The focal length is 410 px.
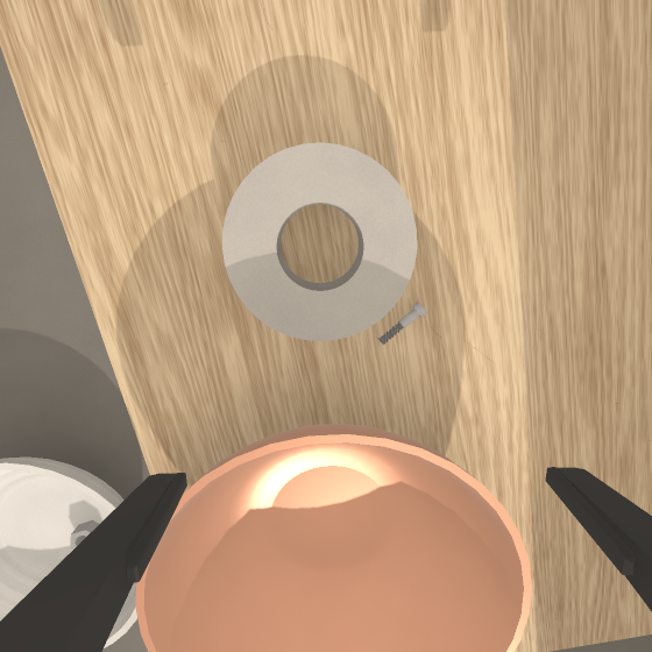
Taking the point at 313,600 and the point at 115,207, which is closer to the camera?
the point at 115,207

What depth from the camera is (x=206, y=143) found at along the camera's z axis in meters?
0.158

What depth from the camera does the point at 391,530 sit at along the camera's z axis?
7.88 inches

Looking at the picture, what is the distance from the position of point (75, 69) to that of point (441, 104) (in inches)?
5.38

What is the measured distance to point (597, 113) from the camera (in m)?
0.158

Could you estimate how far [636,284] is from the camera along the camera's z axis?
0.578 feet

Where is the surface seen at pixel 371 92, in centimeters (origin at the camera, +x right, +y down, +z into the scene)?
(1.7, -8.8, 15.5)

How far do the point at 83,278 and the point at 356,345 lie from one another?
118 millimetres

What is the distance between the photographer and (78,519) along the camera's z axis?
7.68 inches

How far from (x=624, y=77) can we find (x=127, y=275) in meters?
0.209

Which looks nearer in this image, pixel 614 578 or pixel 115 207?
pixel 115 207

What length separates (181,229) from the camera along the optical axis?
166mm

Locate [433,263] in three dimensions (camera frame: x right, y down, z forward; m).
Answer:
(0.045, -0.026, 0.172)

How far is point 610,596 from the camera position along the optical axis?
0.720ft

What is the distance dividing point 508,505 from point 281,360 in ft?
0.441

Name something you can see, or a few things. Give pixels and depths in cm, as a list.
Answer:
- bolt (404, 323): 17.3 cm
- bowl (337, 553): 20.3 cm

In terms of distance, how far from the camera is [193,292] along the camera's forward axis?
6.80 inches
